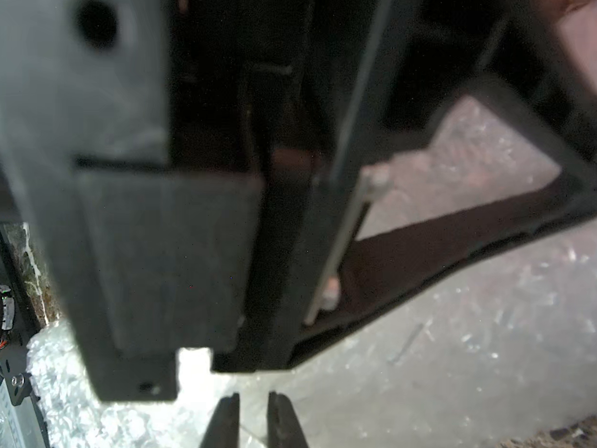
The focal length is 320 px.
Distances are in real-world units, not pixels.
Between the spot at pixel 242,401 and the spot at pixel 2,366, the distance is 352 millimetres.
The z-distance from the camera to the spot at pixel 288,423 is 79 millimetres.
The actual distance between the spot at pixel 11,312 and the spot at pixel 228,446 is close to 376 millimetres.
